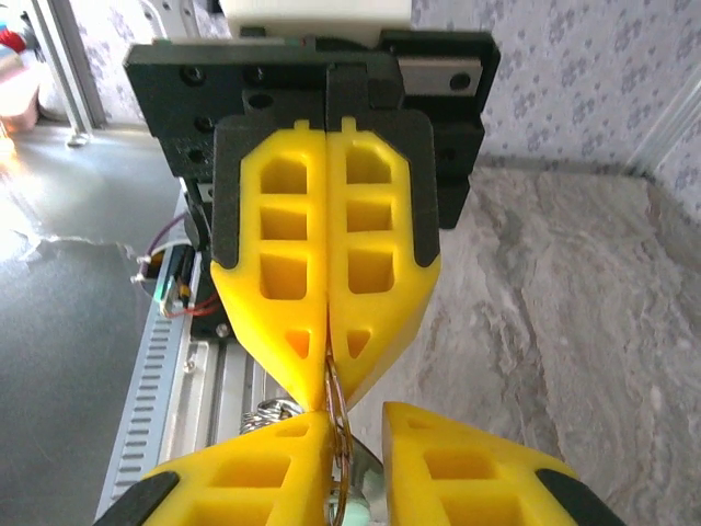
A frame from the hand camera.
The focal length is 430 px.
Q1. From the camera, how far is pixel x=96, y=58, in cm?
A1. Approx. 62.3 centimeters

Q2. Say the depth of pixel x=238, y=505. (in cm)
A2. Approx. 5.9 centimeters

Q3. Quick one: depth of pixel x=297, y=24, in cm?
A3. Approx. 13.4 centimeters

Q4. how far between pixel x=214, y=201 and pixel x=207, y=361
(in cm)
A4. Approx. 39.0 centimeters

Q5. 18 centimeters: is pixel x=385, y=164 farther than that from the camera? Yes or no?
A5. No

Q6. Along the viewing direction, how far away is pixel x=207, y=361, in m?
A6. Approx. 0.447 meters

